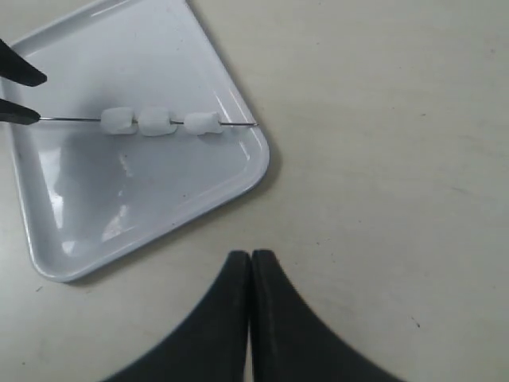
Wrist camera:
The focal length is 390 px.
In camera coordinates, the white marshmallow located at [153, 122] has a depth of 12.6 inches.
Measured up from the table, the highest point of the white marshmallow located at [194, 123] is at 0.7 inches.
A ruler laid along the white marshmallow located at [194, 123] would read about 1.1 inches.
